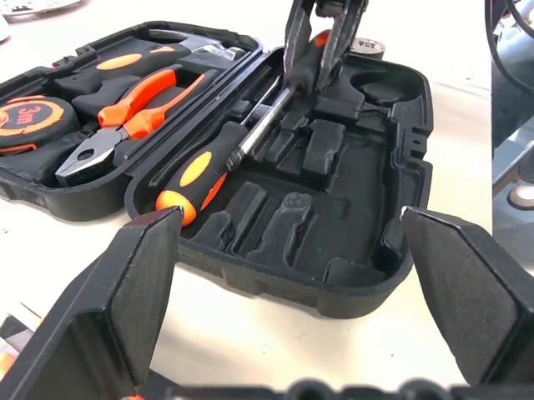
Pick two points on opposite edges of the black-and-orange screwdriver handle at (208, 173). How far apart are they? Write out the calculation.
Actual size ≈ 2.2 cm
Edge pixels: (189, 159), (222, 183)
Size in pixels = √((222 − 189)² + (183 − 159)²) = 41 px
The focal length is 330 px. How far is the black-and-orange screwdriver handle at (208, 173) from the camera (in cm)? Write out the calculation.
Depth = focal length × actual size / size in pixels = 330 × 2.2 / 41 = 17.7 cm
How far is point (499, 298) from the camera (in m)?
0.06
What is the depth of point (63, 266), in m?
0.16
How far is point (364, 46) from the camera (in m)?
0.33
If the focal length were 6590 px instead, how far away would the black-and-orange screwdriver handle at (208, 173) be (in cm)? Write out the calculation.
Depth = focal length × actual size / size in pixels = 6590 × 2.2 / 41 = 353.6 cm
